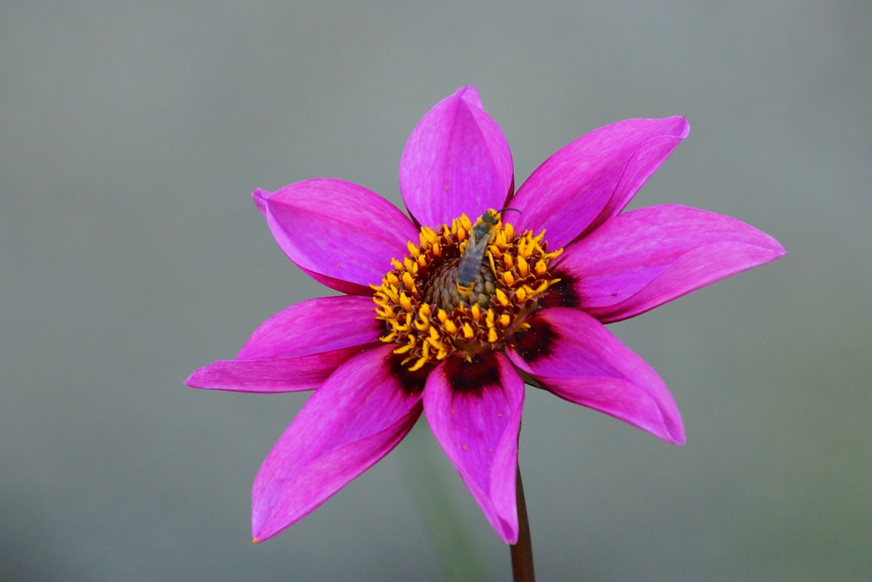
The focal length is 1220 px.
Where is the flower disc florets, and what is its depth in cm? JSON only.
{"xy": [457, 308], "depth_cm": 15.3}
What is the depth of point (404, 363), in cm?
15.2
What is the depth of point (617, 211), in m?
0.154
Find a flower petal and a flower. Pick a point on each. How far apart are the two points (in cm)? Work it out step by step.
Flower petal: pixel (659, 259), depth ~ 14.9 cm
Flower: pixel (479, 309), depth ~ 15.2 cm
Offset across the image ~ 2.3 cm
Depth offset = 15.2 - 14.9 = 0.3 cm
Distance = sqrt(offset across the image**2 + depth offset**2) = sqrt(2.3**2 + 0.3**2) = 2.3 cm
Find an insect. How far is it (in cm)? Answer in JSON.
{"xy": [476, 251], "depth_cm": 15.1}
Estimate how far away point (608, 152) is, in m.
0.158
